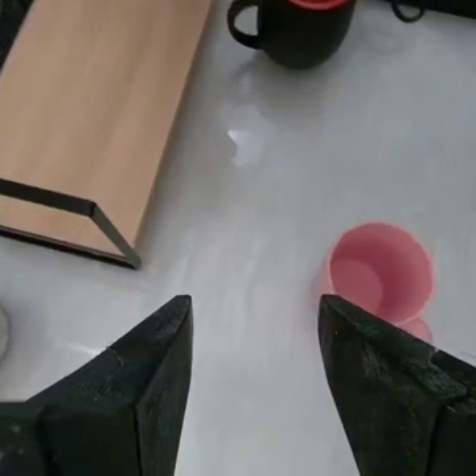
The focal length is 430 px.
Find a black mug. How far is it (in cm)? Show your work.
Location: (302, 25)
Edges: (232, 34), (345, 34)
Apparent span = 345 - 232 = 113 px
Real span: about 12.2 cm
Distance = focal length * real span / apparent span = 430 * 12.2 / 113 = 46.4 cm
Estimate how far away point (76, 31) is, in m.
0.47
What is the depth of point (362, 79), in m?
0.51
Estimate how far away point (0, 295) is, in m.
0.44
